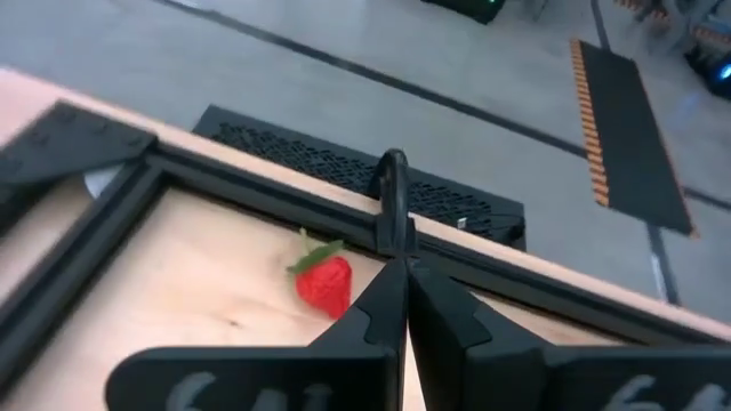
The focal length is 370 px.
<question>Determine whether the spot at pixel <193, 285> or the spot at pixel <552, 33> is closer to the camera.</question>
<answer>The spot at pixel <193, 285>.</answer>
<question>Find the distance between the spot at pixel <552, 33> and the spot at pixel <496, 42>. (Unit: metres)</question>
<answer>0.54 metres.</answer>
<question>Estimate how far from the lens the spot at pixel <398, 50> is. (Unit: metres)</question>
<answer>1.81 metres.</answer>
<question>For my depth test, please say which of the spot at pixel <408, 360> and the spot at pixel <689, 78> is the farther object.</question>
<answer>The spot at pixel <689, 78>.</answer>
